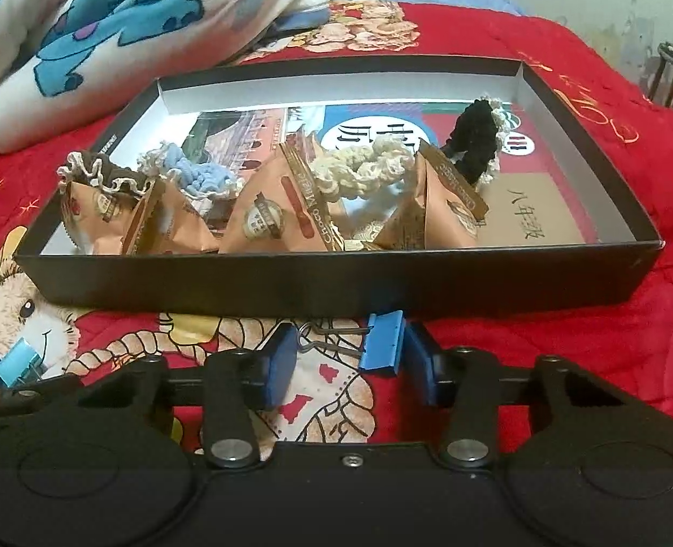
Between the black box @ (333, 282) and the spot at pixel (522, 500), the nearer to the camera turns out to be the spot at pixel (522, 500).
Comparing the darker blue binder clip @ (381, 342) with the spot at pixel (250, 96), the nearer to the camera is the darker blue binder clip @ (381, 342).
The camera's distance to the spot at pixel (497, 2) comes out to 65.0 centimetres.
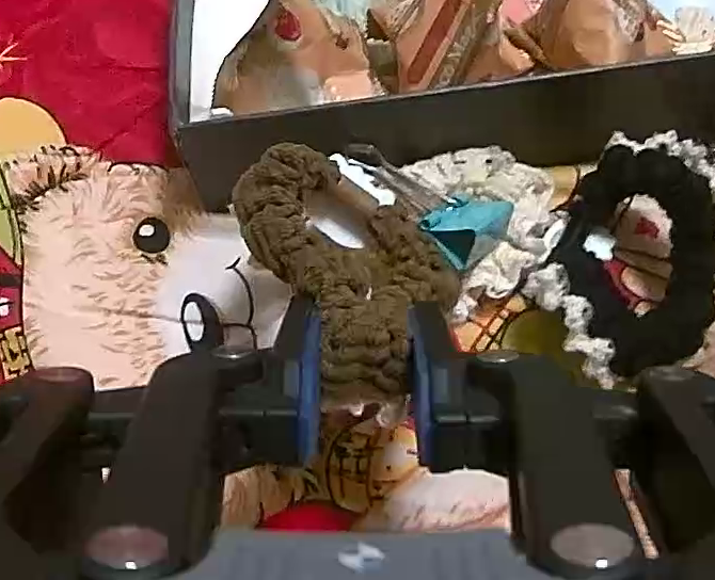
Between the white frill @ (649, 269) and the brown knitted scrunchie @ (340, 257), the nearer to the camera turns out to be the brown knitted scrunchie.
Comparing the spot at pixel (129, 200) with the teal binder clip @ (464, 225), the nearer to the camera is the teal binder clip @ (464, 225).
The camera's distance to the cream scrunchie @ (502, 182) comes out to 22.5 centimetres.
